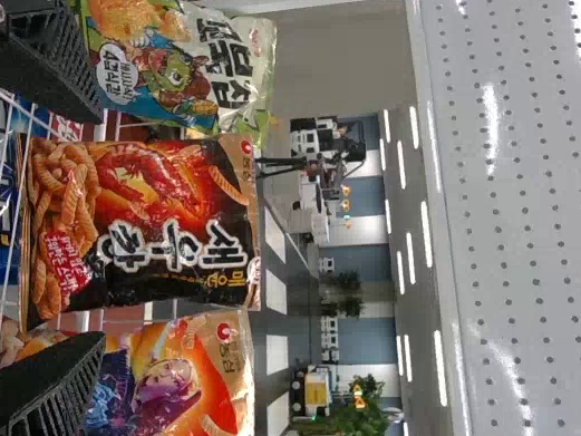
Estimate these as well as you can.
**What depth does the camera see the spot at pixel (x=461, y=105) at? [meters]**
0.425 metres

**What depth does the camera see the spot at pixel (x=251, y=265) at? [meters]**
0.399 metres

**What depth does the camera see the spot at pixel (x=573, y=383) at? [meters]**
0.353 metres

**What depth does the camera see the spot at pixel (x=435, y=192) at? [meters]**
0.406 metres

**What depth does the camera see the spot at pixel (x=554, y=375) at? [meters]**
0.357 metres

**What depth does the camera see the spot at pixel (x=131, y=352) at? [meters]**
0.335 metres

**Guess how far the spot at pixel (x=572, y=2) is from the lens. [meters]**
0.443 metres

